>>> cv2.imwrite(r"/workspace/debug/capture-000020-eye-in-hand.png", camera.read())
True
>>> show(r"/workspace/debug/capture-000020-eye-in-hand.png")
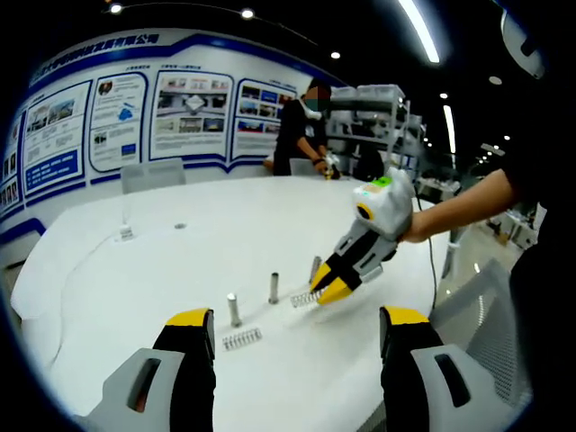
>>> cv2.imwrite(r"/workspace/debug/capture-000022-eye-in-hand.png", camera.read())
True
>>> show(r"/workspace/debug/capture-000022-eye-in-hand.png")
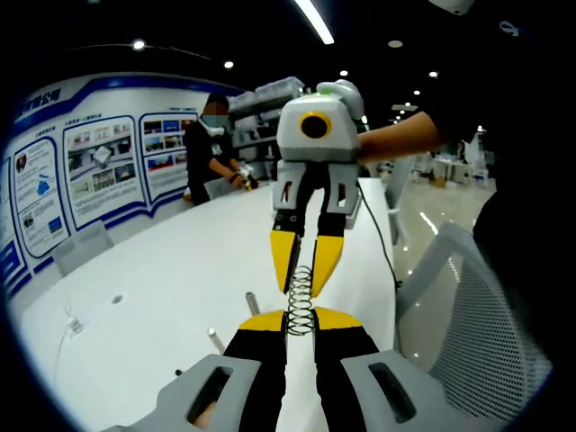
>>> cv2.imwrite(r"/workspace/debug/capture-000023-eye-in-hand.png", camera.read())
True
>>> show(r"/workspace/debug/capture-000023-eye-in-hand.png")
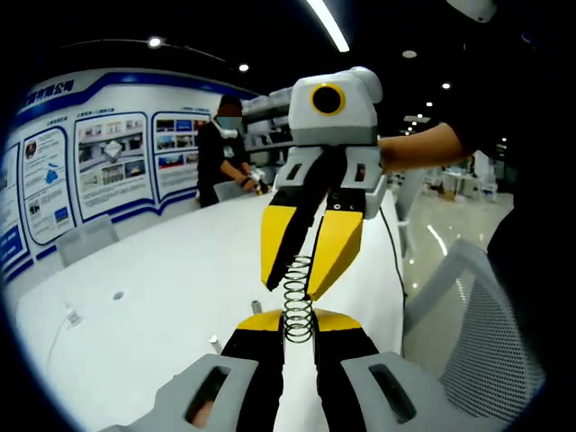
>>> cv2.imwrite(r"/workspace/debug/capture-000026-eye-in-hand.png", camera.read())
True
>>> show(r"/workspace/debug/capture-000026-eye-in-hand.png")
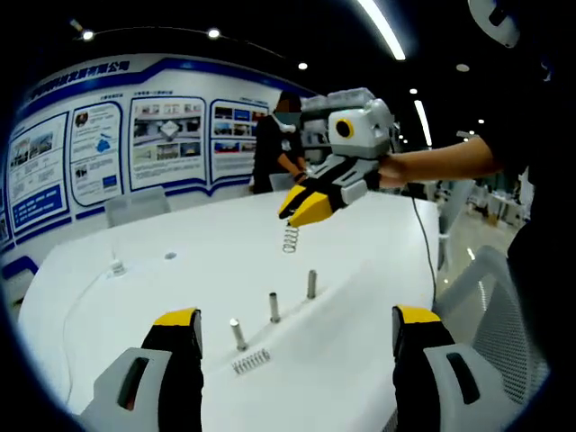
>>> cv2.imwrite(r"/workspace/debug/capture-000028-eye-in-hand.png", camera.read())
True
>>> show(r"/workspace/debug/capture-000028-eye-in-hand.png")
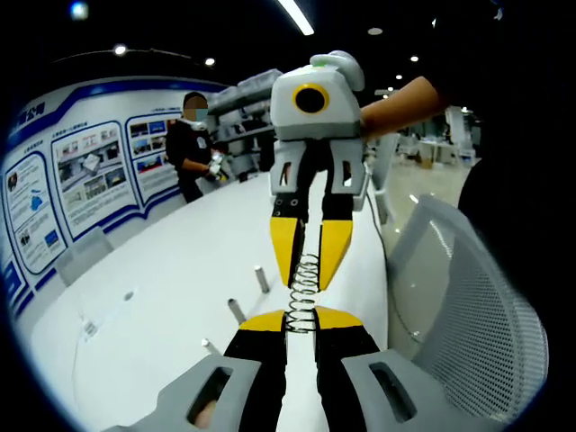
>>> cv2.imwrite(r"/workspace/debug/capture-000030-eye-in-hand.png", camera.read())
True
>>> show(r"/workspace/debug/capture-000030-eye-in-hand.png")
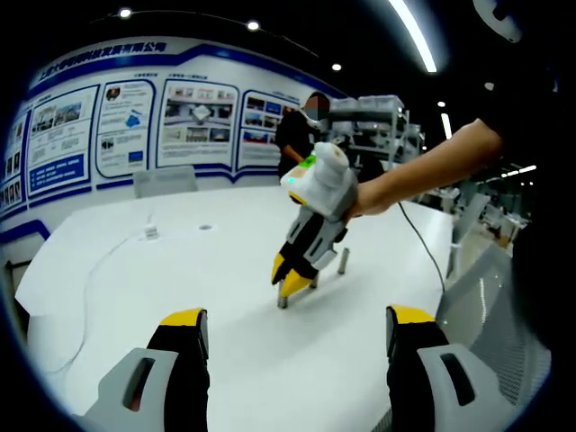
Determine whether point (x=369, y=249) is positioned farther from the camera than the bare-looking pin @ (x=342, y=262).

Yes.

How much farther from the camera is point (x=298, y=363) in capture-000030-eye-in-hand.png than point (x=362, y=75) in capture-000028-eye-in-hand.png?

0.060 m.

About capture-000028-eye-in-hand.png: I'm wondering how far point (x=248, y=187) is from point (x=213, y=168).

0.385 m.

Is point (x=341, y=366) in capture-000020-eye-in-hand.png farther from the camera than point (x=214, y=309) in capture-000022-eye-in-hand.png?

No.

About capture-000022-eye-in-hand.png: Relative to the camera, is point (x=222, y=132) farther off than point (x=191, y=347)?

Yes.

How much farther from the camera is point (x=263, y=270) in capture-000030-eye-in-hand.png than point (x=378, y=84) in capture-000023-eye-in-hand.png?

0.246 m.

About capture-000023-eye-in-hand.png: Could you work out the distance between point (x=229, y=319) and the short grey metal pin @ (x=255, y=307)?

0.083 m.

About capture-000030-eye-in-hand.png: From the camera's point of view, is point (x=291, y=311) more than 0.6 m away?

No.

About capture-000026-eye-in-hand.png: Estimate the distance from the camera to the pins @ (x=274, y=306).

0.269 m.

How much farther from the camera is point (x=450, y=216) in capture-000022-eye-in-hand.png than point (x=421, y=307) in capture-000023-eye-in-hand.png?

2.009 m.

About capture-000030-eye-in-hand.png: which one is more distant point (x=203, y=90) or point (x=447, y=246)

Point (x=203, y=90).

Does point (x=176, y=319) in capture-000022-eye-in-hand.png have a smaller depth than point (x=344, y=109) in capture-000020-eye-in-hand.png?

Yes.

